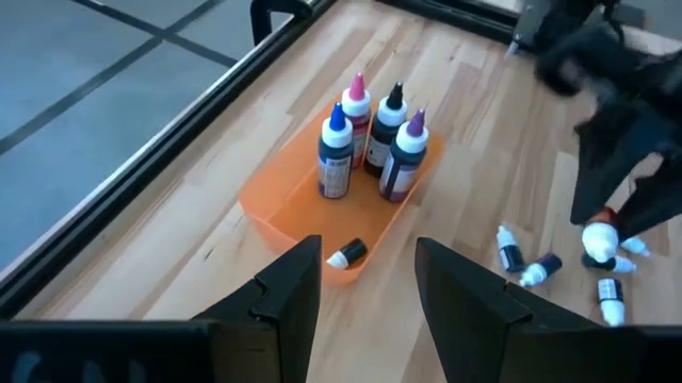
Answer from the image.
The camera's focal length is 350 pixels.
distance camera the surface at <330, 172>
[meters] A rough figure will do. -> 0.34 meters
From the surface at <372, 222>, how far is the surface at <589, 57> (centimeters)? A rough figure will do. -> 23 centimeters
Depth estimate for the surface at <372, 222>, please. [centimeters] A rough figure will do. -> 37 centimeters
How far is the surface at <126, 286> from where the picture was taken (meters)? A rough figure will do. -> 0.31 meters
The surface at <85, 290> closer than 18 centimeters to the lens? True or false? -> False
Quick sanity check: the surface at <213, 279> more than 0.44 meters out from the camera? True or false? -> False
